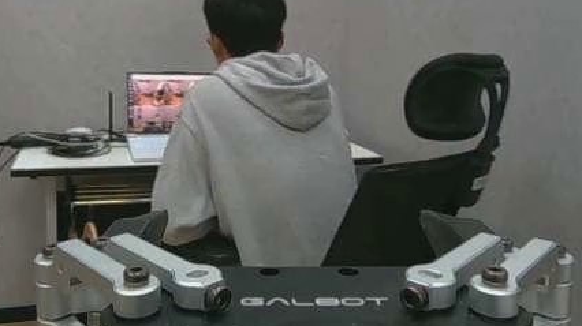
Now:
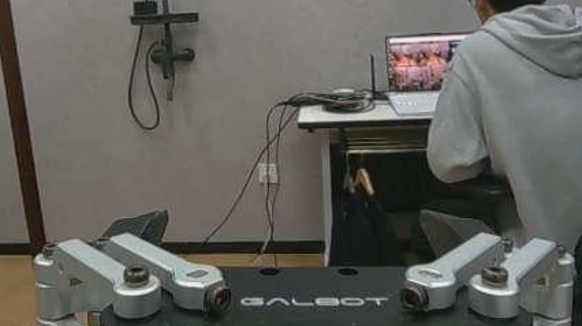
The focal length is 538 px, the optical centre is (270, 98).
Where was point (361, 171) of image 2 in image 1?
[88, 225]
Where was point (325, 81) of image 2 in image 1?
[57, 118]
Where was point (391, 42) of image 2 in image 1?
[134, 79]
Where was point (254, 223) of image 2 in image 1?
out of view
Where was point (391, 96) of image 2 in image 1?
[130, 138]
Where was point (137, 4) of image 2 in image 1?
out of view
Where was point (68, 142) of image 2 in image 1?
out of view
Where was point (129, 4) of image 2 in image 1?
out of view
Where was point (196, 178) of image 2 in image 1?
out of view
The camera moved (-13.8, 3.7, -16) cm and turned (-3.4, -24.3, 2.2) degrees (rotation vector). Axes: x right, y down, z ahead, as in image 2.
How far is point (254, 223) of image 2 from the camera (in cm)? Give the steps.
Match in image 1: out of view, so can't triangulate
Depth ≈ 248.6 cm
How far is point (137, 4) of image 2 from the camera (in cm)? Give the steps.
Match in image 1: out of view, so can't triangulate
Depth ≈ 223.6 cm
